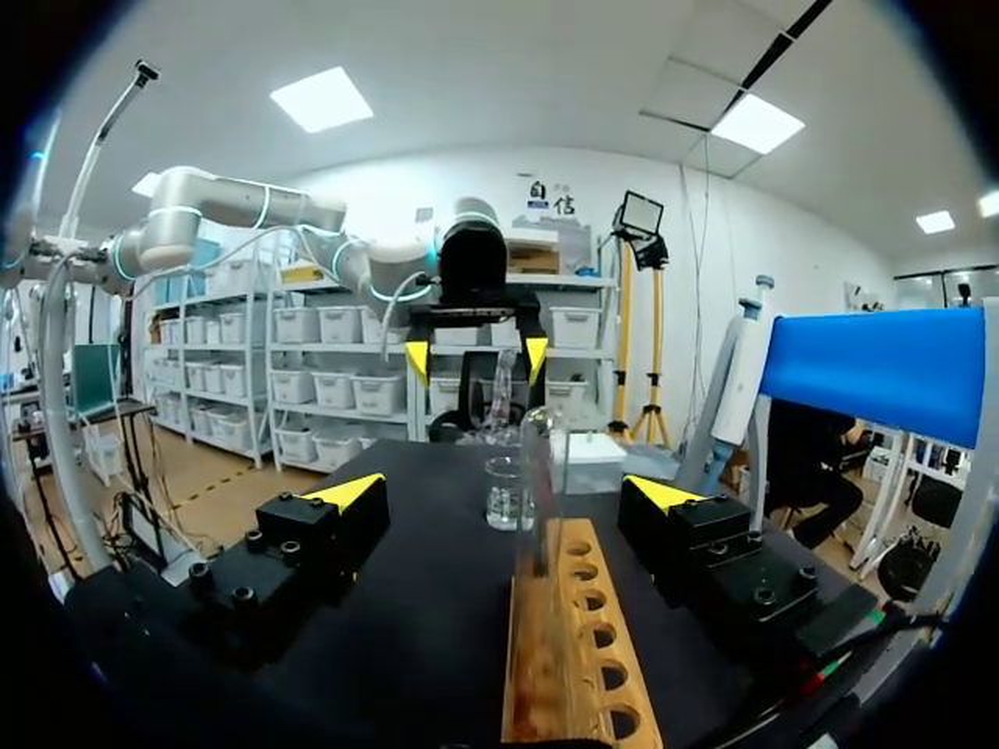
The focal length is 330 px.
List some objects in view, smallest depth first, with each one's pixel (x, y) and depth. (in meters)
- white plastic storage bin: [567, 397], 1.824 m
- white plastic storage bin: [576, 328], 1.827 m
- white plastic storage bin: [373, 395], 1.832 m
- white plastic storage bin: [292, 325], 1.851 m
- white box: [444, 392], 1.853 m
- white box: [506, 334], 1.858 m
- white plastic storage bin: [334, 450], 1.863 m
- white box: [455, 336], 1.866 m
- white plastic storage bin: [334, 390], 1.868 m
- white plastic storage bin: [337, 323], 1.878 m
- white plastic storage bin: [372, 331], 1.885 m
- white plastic storage bin: [289, 386], 1.892 m
- white plastic storage bin: [295, 443], 1.907 m
- white plastic storage bin: [233, 328], 1.914 m

